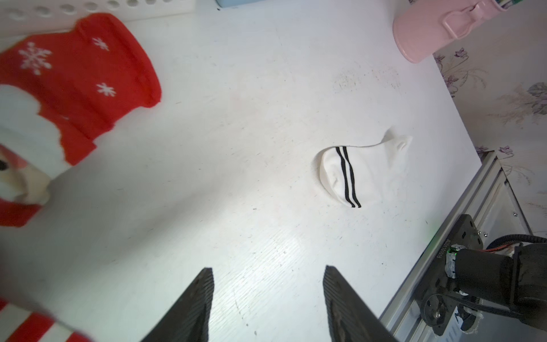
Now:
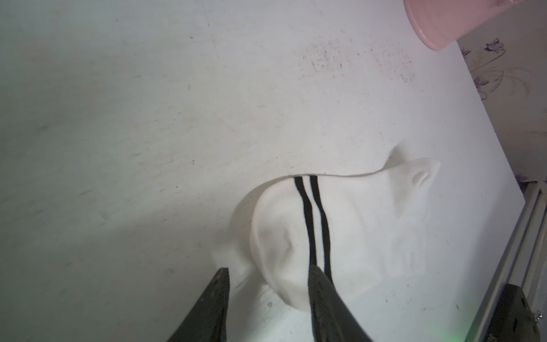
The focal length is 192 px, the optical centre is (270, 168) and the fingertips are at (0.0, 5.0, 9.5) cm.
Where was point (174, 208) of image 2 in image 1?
[288, 160]
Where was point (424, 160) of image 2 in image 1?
[404, 136]
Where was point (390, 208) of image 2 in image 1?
[385, 164]
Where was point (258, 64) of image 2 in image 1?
[313, 89]
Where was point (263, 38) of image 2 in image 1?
[314, 75]
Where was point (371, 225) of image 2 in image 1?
[375, 172]
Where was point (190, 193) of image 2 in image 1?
[293, 154]
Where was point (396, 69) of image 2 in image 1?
[388, 81]
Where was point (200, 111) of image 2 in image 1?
[292, 116]
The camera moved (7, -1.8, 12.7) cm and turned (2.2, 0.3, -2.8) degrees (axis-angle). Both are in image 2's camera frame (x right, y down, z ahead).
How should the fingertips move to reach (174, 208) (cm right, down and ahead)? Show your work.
Same point in image 1: (288, 160)
Lens distortion: small
Without the rotation = (288, 160) rotated by (-2.2, -0.3, 2.8) degrees = (287, 168)
Shift in x = 287 - 174 = 113 px
Pixels from centre = 287 - 270 = 17 px
Depth = (focal length * move right - pixels from centre * move ahead) / shift = (192 * 7 - 17 * 12.7) / 113 = (1344 - 215.9) / 113 = 1128.1 / 113 = 10.0 cm
Right of the camera ~ -4.9 cm
Down from the camera ~ 1.9 cm
From the fingertips = (right, down, depth) - fingertips = (-4.9, 1.9, 10.0) - (0.0, 5.0, 9.5) = (-4.9, -3.1, 0.5) cm
Is that point where the fingertips would close? no
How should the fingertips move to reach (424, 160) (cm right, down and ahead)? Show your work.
Same point in image 1: (404, 136)
Lens distortion: small
Without the rotation = (404, 136) rotated by (-2.2, -0.3, 2.8) degrees = (403, 150)
Shift in x = 403 - 424 = -21 px
Pixels from centre = 403 - 270 = 133 px
Depth = (focal length * move right - pixels from centre * move ahead) / shift = (192 * 7 - 133 * 12.7) / (-21) = (1344 - 1689.1) / (-21) = -345.1 / (-21) = 16.4 cm
Right of the camera = (x - centre x) * depth / focal length = (424 - 270) * 16.4 / 192 = 13.2 cm
Down from the camera = (y - centre y) * depth / focal length = (160 - 168) * 16.4 / 192 = -0.7 cm
From the fingertips = (right, down, depth) - fingertips = (13.2, -0.7, 16.4) - (0.0, 5.0, 9.5) = (13.2, -5.7, 6.9) cm
Is that point where the fingertips would close? no
